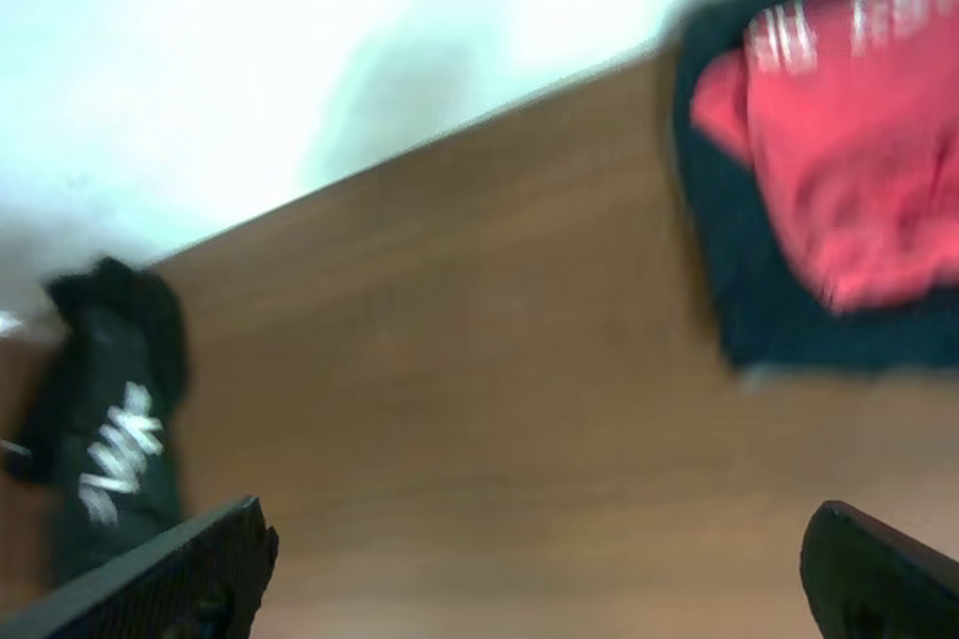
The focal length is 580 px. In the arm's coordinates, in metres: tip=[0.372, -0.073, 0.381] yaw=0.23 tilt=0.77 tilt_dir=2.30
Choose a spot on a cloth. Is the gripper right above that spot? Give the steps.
Cloth: at (910, 112)
Going straight down, the gripper lands at: (755, 470)
Offset right in the picture ~ 0.119 m
Offset up in the picture ~ 0.224 m
Picture right, in the arm's axes = (cos(yaw), sin(yaw)) = (cos(0.23), sin(0.23)) = (0.974, 0.228)
Picture up, in the arm's axes = (-sin(yaw), cos(yaw)) = (-0.228, 0.974)
Move = offset right * picture right + offset up * picture up = 0.119 * (0.974, 0.228) + 0.224 * (-0.228, 0.974) = (0.065, 0.245) m
Target = tip + move = (0.372, -0.073) + (0.065, 0.245) = (0.437, 0.172) m
Length of the move = sqrt(0.065**2 + 0.245**2) = 0.253 m
Lined up (within 0.02 m)? 0.253 >= 0.02, so no
